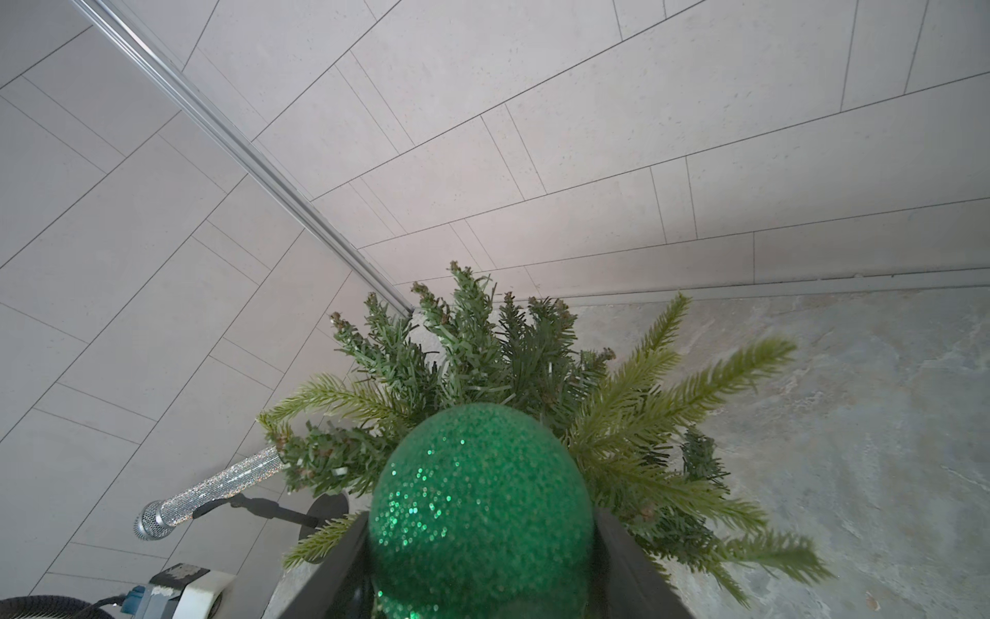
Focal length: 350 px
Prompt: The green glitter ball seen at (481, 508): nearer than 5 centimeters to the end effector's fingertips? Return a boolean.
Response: true

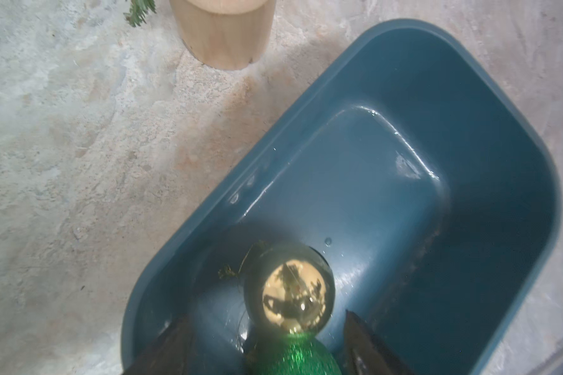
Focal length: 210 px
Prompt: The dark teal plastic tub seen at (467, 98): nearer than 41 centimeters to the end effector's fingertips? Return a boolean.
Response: true

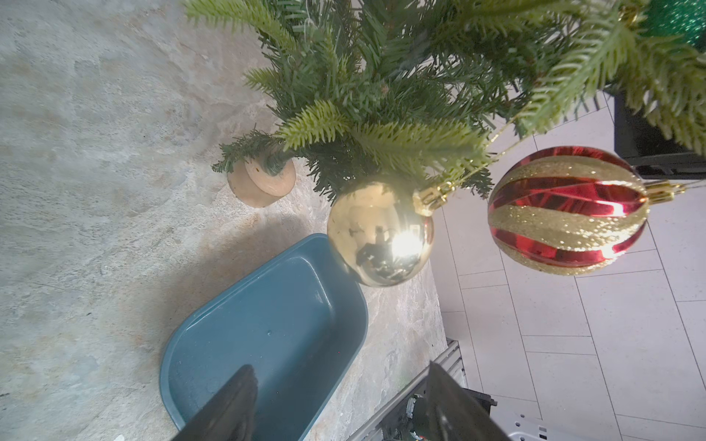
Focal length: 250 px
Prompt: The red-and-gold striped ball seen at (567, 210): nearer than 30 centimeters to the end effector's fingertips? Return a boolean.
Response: true

